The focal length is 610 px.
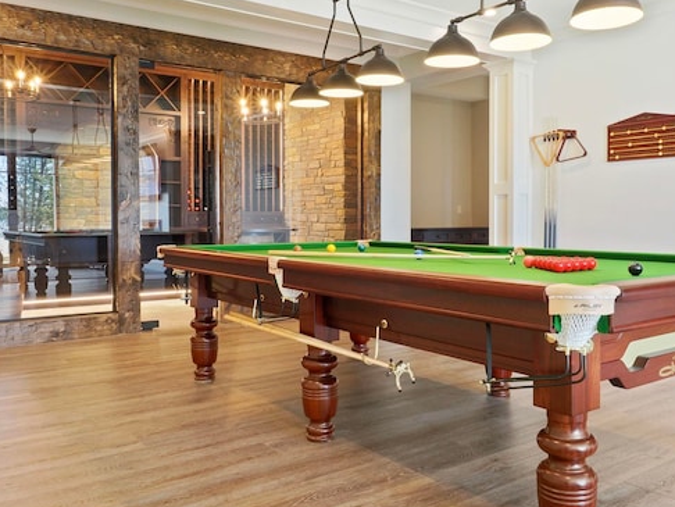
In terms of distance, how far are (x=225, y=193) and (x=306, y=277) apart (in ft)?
11.7

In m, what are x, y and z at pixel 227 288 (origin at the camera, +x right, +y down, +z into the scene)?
(-0.66, 0.21, 3.68)

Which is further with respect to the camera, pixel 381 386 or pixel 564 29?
pixel 564 29

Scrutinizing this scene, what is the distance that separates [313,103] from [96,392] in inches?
89.4

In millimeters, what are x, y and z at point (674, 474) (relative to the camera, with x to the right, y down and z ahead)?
(1324, 867, 2371)

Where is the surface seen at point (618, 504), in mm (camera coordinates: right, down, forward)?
(988, 881, 2128)

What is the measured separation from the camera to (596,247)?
5.65m

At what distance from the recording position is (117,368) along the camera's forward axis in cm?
420

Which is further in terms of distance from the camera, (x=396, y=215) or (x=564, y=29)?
(x=396, y=215)

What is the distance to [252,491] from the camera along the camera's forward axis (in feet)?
7.52

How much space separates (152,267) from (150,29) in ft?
7.21

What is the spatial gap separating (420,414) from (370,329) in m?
0.81

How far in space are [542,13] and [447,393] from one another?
372 centimetres

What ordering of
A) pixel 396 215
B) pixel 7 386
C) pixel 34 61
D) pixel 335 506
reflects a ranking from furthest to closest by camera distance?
pixel 396 215, pixel 34 61, pixel 7 386, pixel 335 506

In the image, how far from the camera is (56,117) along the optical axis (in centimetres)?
527

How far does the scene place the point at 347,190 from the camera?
271 inches

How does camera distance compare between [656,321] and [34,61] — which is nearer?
[656,321]

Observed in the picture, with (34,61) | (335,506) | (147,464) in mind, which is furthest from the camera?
(34,61)

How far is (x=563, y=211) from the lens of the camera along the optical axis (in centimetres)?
589

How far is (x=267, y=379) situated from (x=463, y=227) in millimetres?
5591

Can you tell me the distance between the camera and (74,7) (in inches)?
199

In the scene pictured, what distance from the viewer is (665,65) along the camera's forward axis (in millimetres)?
4940

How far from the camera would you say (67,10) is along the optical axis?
507 centimetres
